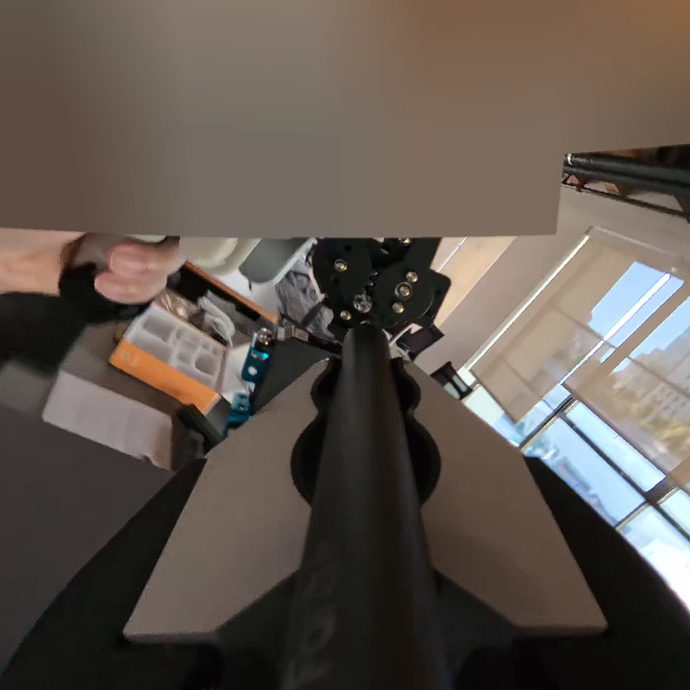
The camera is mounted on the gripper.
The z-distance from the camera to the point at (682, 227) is 394.3 cm.
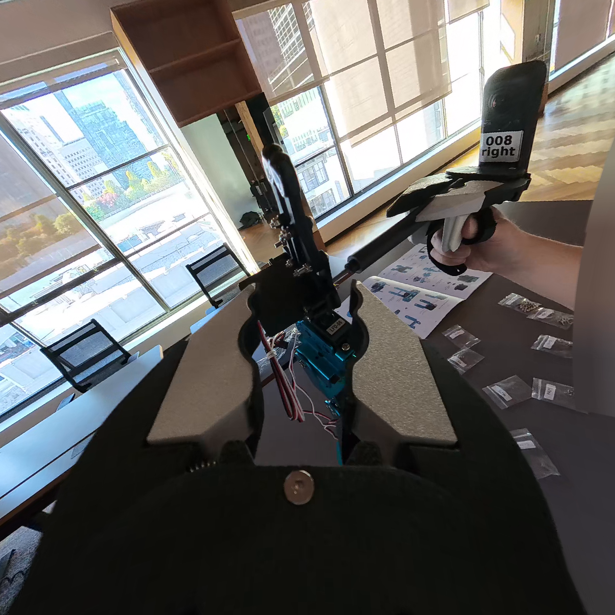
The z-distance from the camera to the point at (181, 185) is 308.1 cm.
